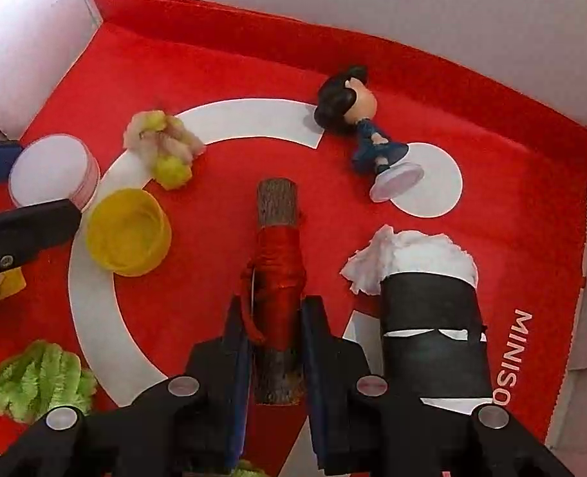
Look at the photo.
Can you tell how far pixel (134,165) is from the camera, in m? about 0.174 m
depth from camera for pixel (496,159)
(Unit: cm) about 17.8 cm
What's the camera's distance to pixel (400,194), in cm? about 17.0 cm
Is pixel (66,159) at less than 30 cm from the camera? yep
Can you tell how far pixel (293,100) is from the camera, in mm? about 187 mm
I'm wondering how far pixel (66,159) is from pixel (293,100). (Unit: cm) about 11.2 cm
